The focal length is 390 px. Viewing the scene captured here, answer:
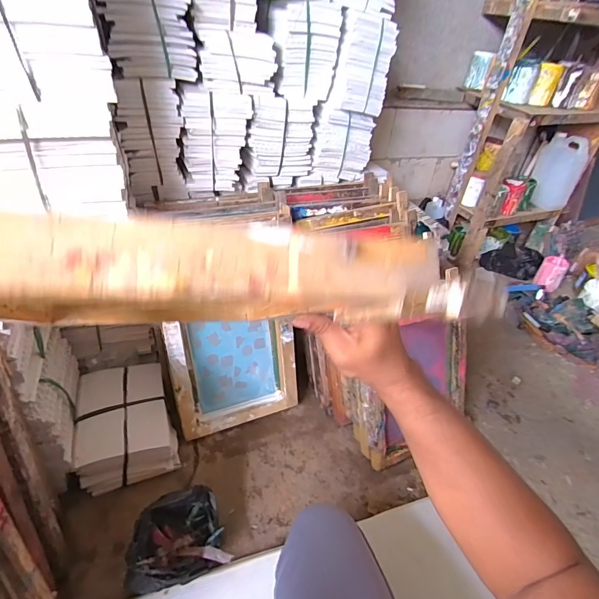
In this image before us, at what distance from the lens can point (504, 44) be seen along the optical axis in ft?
4.159

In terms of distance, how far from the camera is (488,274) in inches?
65.48

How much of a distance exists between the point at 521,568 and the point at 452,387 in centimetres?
71.2

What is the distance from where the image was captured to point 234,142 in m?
1.045

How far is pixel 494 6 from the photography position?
51.41 inches

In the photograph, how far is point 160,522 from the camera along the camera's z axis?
0.757 metres

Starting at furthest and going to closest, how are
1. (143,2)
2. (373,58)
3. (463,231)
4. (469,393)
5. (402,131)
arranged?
(463,231) → (402,131) → (469,393) → (373,58) → (143,2)

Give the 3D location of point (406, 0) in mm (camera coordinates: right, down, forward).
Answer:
(362, -1008, 1300)

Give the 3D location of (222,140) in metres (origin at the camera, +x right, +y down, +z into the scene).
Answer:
(-0.206, -0.424, 1.027)

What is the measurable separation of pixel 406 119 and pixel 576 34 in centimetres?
72.7

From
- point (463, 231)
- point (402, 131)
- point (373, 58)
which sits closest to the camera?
point (373, 58)

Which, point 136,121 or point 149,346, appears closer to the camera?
point 136,121

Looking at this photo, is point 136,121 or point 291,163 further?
point 291,163

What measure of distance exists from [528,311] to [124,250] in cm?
155.6

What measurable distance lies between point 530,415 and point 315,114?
1.075 metres

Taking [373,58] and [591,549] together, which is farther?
[373,58]

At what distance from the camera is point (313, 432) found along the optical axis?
103.1 cm

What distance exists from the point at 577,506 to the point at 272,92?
4.226 ft

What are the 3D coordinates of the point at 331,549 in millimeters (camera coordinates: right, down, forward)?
(50, 387, 595)

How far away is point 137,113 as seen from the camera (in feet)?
3.038

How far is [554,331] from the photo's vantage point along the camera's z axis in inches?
54.47

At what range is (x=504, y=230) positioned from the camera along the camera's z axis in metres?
1.857

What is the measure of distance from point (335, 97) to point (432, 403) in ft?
3.187
